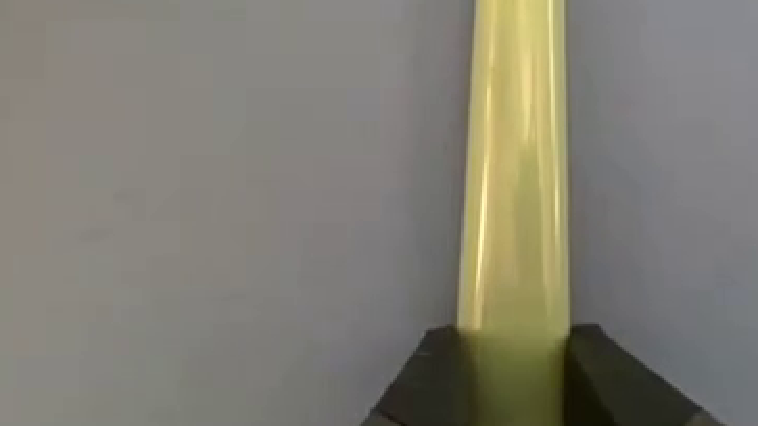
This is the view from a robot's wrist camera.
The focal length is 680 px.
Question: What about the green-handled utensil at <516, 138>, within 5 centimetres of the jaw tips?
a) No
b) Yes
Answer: b)

